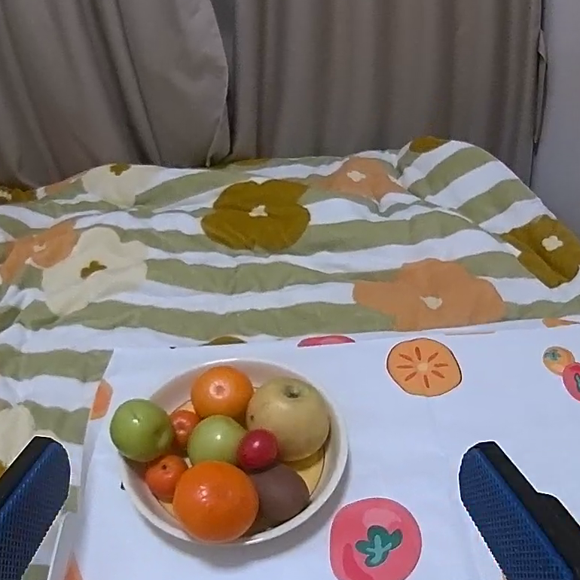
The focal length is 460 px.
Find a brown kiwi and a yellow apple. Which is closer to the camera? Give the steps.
Brown kiwi: pixel (280, 495), depth ≈ 33.2 cm
Yellow apple: pixel (288, 418), depth ≈ 36.6 cm
Depths: 33.2 < 36.6
Closer: brown kiwi
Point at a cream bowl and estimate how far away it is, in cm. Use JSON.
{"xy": [333, 483], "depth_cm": 34.4}
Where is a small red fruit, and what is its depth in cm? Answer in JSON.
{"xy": [257, 450], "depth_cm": 34.5}
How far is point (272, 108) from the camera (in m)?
1.332
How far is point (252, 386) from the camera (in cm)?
43.0
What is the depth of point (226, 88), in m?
1.135
